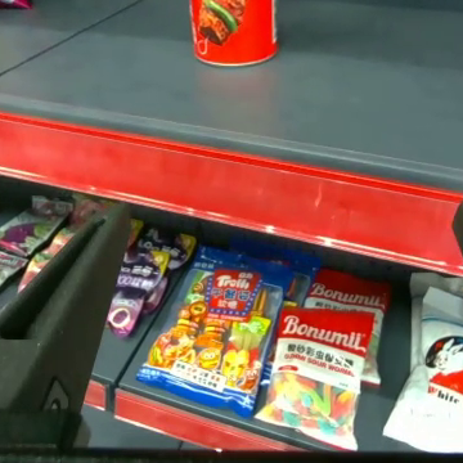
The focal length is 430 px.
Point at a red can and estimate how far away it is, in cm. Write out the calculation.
Location: (234, 23)
Opposite edges: (193, 32), (275, 32)
Size in pixels = 275 - 193 = 82 px
Physical size: about 5.9 cm
Depth = focal length * physical size / size in pixels = 430 * 5.9 / 82 = 30.9 cm
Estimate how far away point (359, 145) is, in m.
0.228
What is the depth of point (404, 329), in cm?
63.4
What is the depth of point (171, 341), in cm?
58.3
